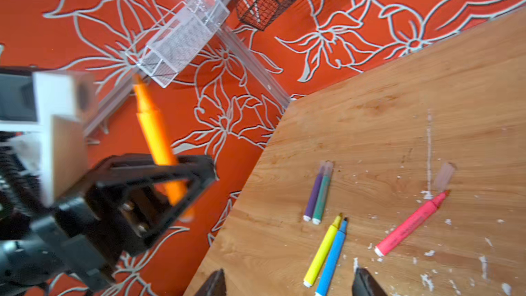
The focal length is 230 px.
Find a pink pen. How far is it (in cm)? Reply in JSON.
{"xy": [385, 246], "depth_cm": 32.0}
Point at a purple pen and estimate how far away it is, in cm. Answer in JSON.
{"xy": [319, 177], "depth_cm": 50.9}
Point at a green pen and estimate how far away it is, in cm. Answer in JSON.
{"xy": [319, 209], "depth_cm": 45.1}
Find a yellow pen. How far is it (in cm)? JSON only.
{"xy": [321, 255], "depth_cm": 38.4}
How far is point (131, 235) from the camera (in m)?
0.183
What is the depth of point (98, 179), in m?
0.172
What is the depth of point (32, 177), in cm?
15.9
